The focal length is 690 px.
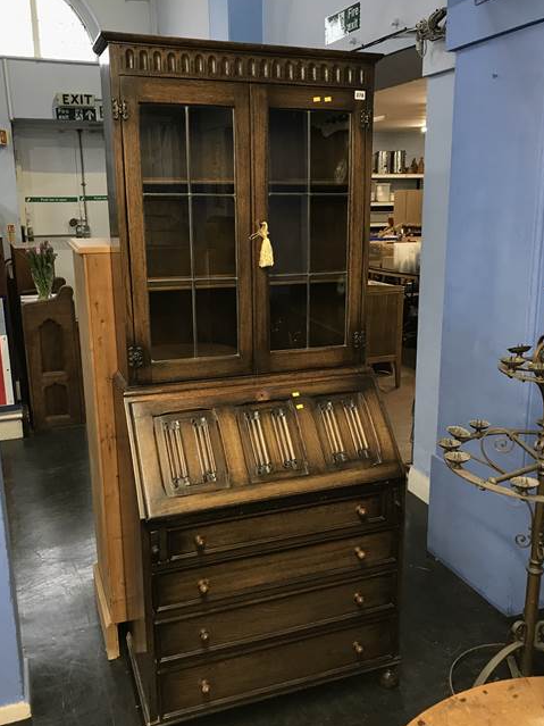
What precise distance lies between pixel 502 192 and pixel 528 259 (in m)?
0.30

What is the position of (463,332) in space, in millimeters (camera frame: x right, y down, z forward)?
(805, -128, 2870)

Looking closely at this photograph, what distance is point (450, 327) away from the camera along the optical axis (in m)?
2.95

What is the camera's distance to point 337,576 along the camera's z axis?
221 centimetres

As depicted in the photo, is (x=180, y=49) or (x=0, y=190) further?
(x=0, y=190)

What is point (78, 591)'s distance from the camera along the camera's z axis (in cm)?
297

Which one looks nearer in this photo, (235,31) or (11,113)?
(235,31)

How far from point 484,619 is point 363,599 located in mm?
746

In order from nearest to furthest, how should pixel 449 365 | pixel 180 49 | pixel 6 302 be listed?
pixel 180 49
pixel 449 365
pixel 6 302

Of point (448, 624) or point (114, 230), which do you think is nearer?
point (114, 230)

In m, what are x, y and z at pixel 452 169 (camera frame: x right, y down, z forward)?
(0.75, -0.81, 2.87)

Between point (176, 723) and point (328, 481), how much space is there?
864mm

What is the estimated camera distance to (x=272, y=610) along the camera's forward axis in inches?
84.6

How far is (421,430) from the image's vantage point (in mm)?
3753

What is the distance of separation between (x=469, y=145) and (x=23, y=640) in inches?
103

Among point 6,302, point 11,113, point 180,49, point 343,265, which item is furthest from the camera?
point 11,113

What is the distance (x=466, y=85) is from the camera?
9.04 feet

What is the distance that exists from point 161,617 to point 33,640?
0.92 meters

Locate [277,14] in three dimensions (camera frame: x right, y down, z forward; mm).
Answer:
(39, -2368, 4706)

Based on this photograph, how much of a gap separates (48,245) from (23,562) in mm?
2844

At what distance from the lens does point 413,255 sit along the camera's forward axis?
6586mm

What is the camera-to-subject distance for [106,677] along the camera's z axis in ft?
7.94

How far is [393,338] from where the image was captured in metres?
5.80
